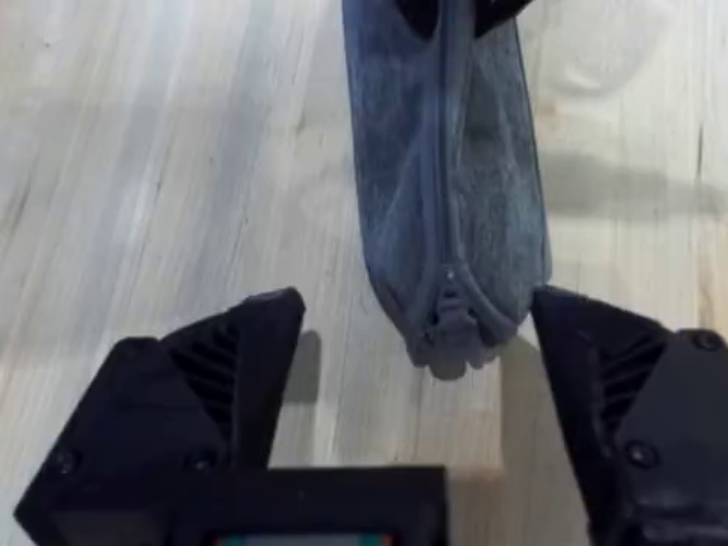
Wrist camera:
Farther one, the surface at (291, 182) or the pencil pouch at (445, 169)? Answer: The surface at (291, 182)
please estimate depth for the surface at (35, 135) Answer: 11.4 in
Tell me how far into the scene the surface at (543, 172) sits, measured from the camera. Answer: 11.0 in
